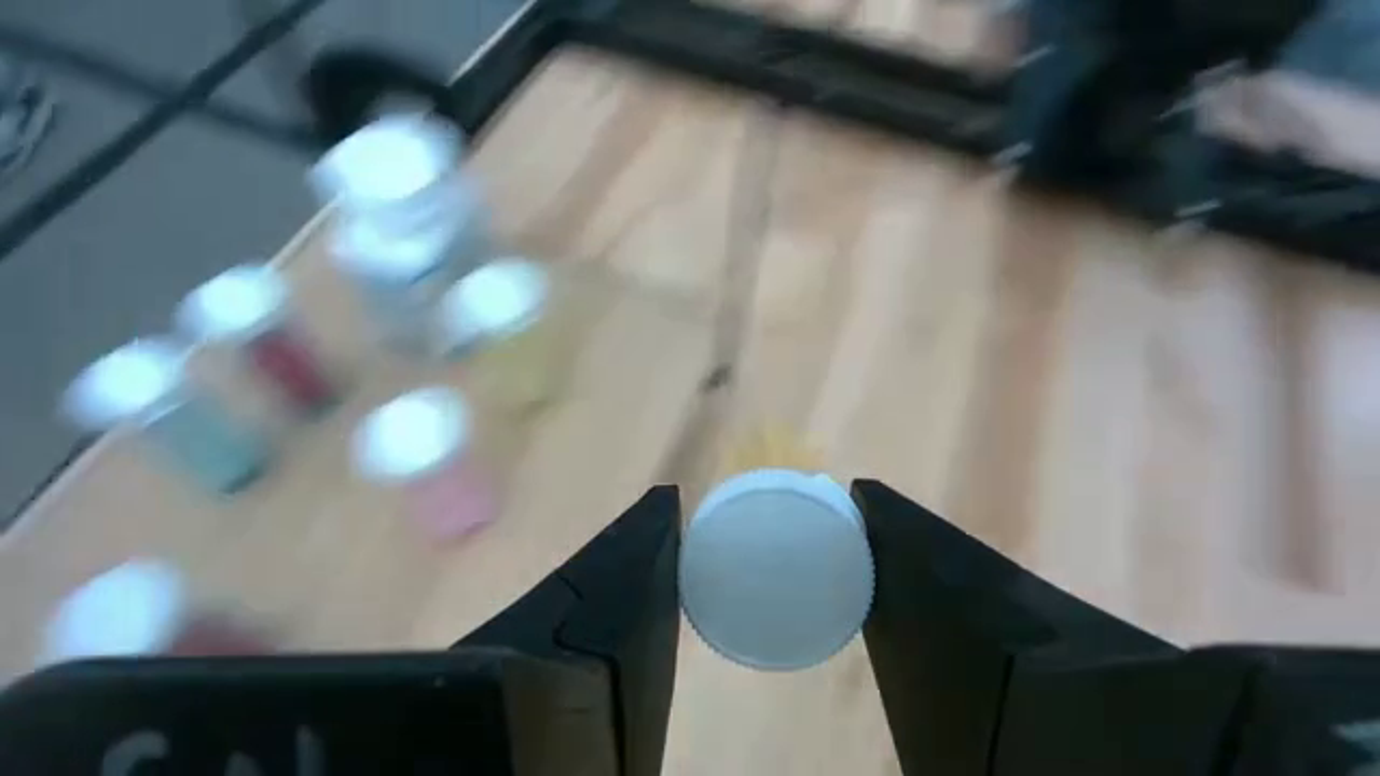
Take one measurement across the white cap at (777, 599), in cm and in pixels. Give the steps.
Real size ≈ 2.6 cm
Endpoints: (777, 466), (777, 671)
Apparent size = 671 - 466 = 205 px
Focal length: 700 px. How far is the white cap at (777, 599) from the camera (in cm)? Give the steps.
Depth = focal length * real size / apparent size = 700 * 2.6 / 205 = 8.9 cm
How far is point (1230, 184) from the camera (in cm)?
40.5
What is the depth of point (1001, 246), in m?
0.401
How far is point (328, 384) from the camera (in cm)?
27.4
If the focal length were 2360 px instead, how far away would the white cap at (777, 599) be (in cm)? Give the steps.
Depth = focal length * real size / apparent size = 2360 * 2.6 / 205 = 29.9 cm
